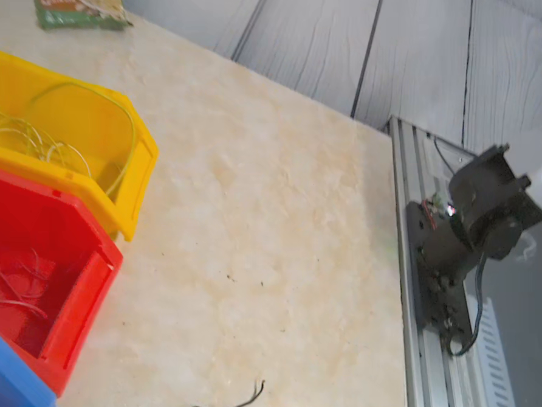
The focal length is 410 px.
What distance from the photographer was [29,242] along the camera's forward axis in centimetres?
32.0

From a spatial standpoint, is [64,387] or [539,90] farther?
[539,90]

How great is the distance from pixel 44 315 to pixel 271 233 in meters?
0.249

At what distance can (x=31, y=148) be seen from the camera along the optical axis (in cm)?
39.8

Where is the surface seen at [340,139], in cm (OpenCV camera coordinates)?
(10.5, -8.9, 65.9)

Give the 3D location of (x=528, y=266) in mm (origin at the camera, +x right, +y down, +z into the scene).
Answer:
(375, 91, 630)

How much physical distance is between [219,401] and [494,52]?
664mm

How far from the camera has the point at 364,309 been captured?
17.79 inches

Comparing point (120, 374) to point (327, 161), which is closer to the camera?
point (120, 374)

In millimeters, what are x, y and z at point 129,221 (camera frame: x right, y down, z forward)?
(-127, 17, 355)

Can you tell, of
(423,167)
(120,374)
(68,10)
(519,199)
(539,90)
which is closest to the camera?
(120,374)

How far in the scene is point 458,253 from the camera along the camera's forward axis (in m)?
0.491

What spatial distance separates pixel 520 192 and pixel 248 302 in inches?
11.44

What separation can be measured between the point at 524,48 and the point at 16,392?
0.796 m

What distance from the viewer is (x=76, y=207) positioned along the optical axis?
0.958 feet

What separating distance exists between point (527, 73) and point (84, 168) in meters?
0.695

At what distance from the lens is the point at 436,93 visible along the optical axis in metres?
0.743

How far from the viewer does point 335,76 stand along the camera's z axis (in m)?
0.733

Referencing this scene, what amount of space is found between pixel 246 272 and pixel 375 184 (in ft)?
0.931

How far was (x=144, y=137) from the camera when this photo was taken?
15.96 inches

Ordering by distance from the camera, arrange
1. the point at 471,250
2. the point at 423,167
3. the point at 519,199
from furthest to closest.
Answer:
the point at 423,167
the point at 471,250
the point at 519,199

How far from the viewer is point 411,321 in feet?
1.532

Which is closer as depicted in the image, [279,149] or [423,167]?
[279,149]
